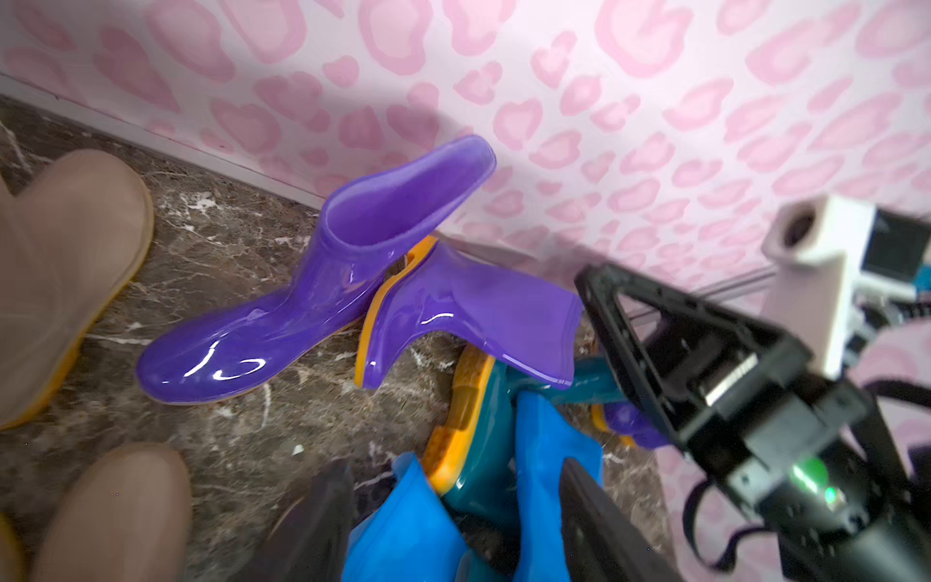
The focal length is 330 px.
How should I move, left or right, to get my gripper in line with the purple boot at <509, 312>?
Right.

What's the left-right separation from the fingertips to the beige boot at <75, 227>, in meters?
0.315 meters left.

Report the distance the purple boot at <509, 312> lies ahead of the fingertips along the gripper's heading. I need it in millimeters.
About 316 millimeters.

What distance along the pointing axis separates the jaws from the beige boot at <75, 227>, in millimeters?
About 201 millimeters.

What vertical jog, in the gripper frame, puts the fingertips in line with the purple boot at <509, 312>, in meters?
0.134 meters down.

